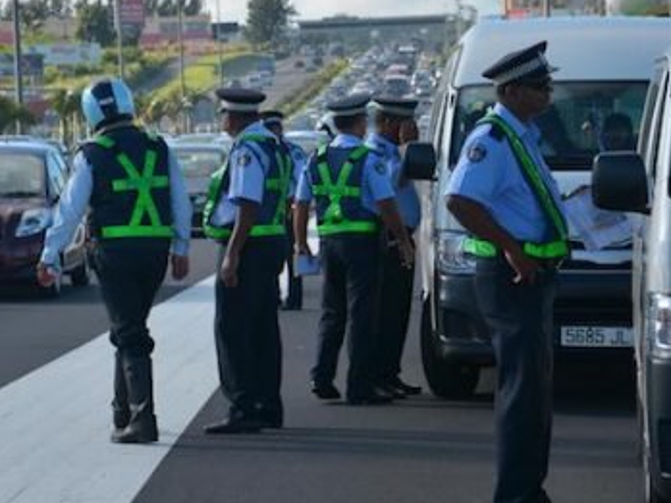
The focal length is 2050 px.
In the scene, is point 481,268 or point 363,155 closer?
point 481,268

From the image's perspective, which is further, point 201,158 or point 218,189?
point 201,158

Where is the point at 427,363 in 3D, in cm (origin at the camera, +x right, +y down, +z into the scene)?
(55, 67, 1240)

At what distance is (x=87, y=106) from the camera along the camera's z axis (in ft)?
34.6

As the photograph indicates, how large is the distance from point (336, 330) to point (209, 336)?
405 cm

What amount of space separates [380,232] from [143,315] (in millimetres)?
2069

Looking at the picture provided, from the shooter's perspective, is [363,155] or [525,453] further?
[363,155]

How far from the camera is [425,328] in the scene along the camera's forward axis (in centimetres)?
1233

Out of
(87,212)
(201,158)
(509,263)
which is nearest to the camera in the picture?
(509,263)

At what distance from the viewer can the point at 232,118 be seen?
438 inches

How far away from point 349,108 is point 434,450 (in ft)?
8.56

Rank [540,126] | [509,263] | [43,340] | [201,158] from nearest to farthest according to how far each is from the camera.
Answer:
1. [509,263]
2. [540,126]
3. [43,340]
4. [201,158]

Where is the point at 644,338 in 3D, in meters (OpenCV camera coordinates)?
(1.14, 0.32, 7.63)

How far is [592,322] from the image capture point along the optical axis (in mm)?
11472

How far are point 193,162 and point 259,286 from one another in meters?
21.9

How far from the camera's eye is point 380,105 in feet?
41.0

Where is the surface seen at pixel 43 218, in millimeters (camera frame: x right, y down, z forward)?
(-2818, -315, 19728)

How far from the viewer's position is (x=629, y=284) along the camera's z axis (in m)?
11.5

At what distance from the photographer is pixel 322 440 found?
10.7m

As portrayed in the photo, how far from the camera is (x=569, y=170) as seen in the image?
12.2 meters

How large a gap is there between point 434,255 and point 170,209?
5.84ft

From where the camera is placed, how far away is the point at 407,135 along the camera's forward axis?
1392 cm

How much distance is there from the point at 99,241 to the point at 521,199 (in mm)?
3161
